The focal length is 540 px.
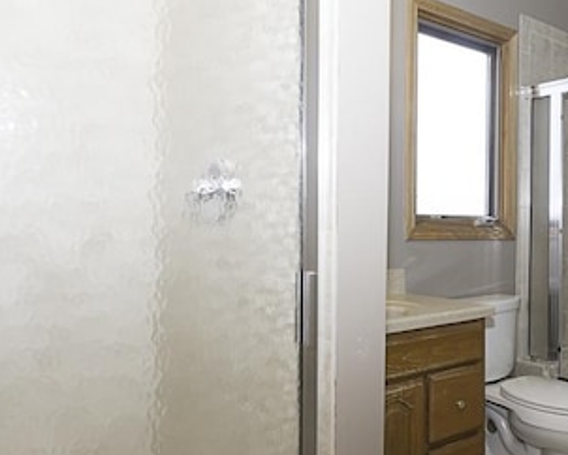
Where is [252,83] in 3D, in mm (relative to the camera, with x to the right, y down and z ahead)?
(-62, -292, 1102)

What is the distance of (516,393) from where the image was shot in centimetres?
213

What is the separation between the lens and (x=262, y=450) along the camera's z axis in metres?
1.07

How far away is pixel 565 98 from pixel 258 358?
8.12 feet

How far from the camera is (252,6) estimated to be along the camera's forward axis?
1.11 meters

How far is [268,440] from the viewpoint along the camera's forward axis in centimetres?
106

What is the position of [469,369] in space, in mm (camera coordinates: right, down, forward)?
(660, 506, 1892)

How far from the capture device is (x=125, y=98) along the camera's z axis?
134 centimetres

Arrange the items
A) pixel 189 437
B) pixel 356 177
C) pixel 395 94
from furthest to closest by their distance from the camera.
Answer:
pixel 395 94 → pixel 189 437 → pixel 356 177

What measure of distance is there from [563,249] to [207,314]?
2304mm

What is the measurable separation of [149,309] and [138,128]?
0.43 meters

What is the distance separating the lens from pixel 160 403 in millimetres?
1243

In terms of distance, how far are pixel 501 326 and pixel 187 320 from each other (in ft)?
5.52

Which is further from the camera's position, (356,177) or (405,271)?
(405,271)

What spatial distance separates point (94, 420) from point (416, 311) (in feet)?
3.48

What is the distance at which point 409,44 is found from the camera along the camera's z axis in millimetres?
2305

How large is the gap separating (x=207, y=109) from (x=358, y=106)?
36 cm

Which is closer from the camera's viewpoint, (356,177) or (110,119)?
(356,177)

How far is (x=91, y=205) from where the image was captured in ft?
4.19

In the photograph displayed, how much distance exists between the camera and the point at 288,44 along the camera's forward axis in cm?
102

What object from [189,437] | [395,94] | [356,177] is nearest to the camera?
[356,177]

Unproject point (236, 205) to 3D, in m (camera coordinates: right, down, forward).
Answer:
(-0.10, -0.04, 1.11)
